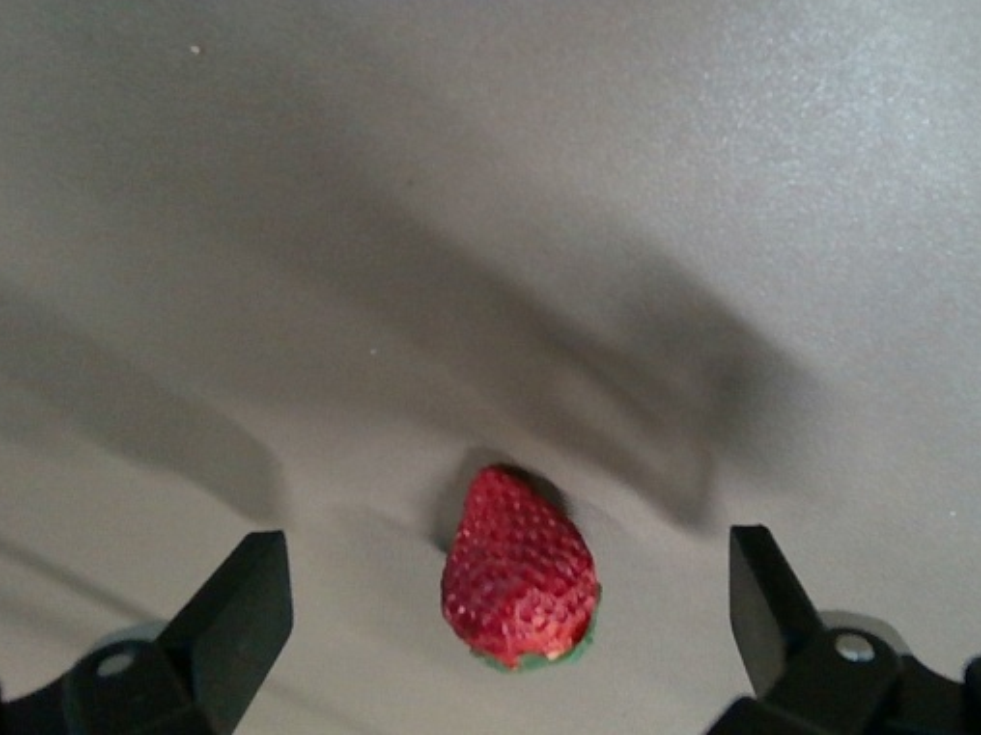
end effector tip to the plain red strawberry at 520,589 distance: 27 mm.
